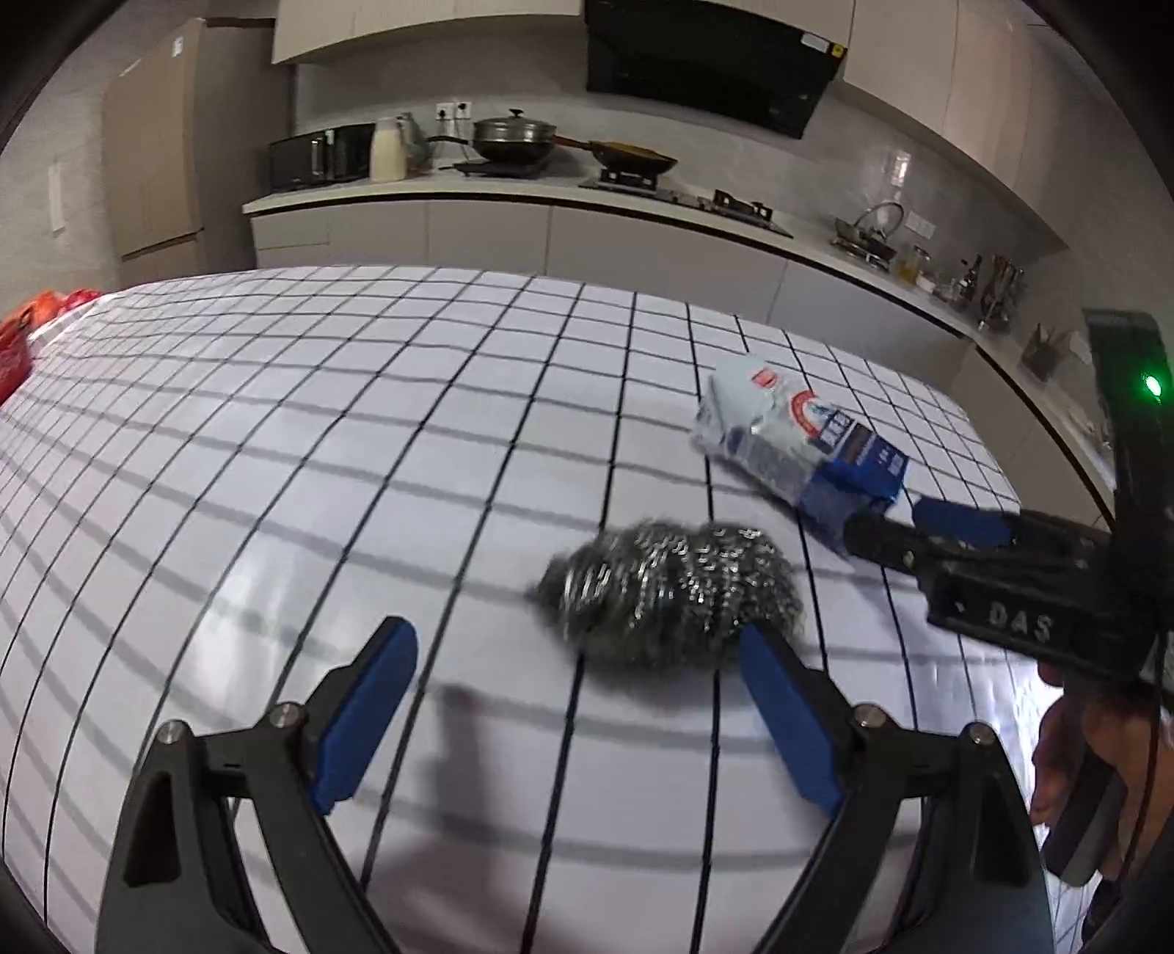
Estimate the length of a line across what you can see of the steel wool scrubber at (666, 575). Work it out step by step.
True size ≈ 4.5 cm
Opposite edges: (663, 519), (671, 669)
Apparent size = √((671 - 663)² + (669 - 519)²) = 150 px
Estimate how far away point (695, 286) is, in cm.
129.9
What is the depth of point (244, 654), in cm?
11.8
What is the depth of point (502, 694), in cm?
12.6
